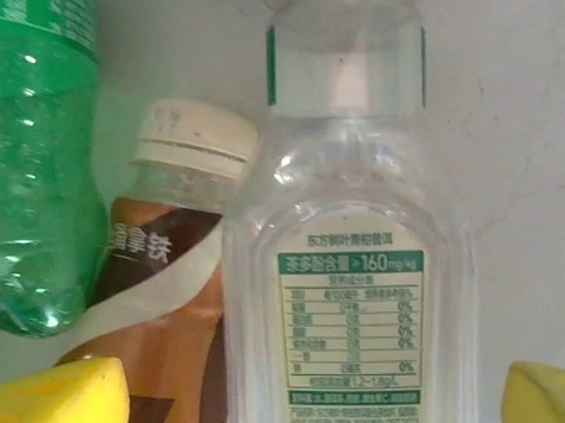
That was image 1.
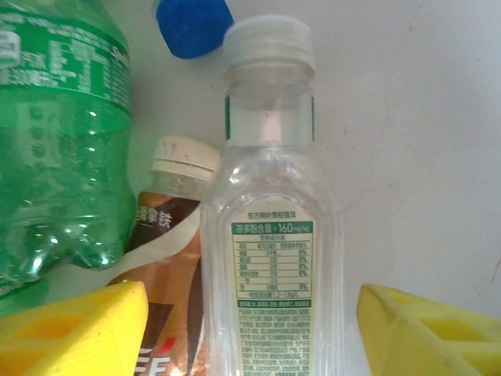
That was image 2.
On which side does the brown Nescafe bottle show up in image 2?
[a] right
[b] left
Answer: [b] left
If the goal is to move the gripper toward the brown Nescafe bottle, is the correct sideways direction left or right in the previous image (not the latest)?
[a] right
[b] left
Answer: [b] left
